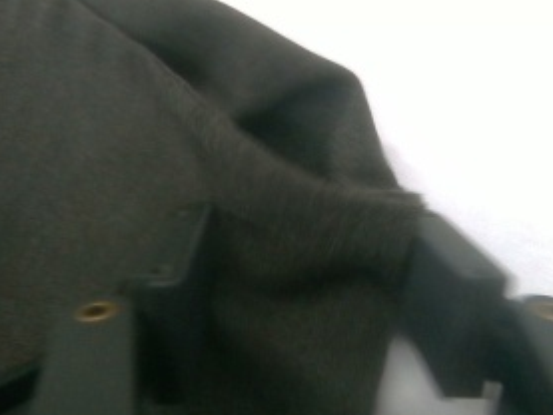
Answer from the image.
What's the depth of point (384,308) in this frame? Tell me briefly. The depth is 0.090 m.
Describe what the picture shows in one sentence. A blurry close-up shows a piece of dark grey cloth with a fold in it against a bright white background, with the dark gripper's fingers at the lower edges.
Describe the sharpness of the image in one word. Blurry
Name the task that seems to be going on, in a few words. Handling dark fabric
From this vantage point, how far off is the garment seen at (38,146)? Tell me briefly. Roughly 0.123 m.
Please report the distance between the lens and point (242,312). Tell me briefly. Around 0.094 m.
